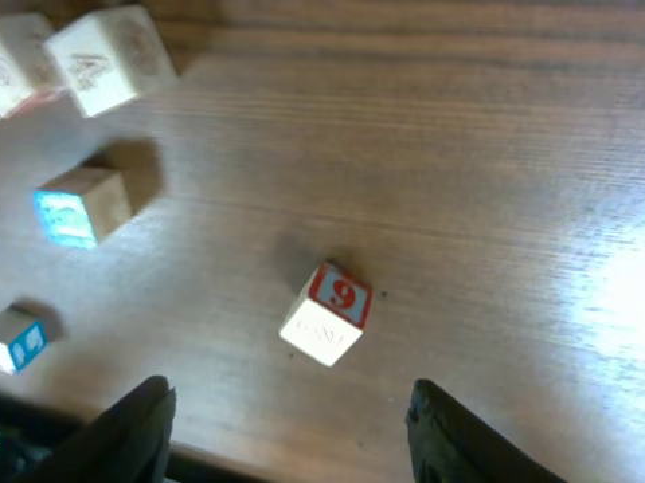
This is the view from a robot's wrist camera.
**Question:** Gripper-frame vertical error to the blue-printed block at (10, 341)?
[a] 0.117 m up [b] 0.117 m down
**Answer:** b

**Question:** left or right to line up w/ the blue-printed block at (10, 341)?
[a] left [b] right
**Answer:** a

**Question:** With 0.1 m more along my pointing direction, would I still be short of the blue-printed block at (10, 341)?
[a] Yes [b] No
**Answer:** a

